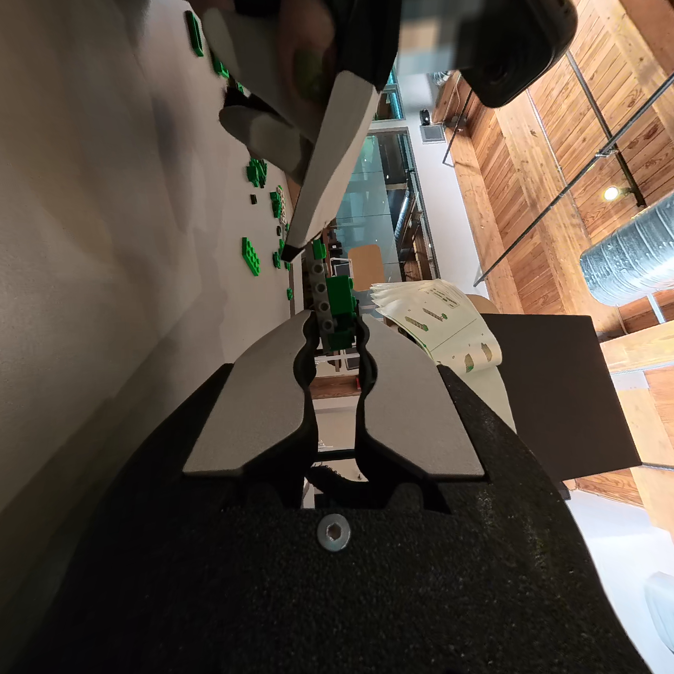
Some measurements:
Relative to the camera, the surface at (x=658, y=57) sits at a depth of 76.1 inches.
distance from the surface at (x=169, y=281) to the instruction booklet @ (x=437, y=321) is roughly 14.7 inches
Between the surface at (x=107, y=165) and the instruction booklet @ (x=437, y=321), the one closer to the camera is the surface at (x=107, y=165).
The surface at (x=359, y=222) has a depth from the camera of 187.5 inches.
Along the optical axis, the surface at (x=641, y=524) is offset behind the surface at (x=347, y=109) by 88.1 inches.
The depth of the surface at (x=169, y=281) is 4.5 inches.
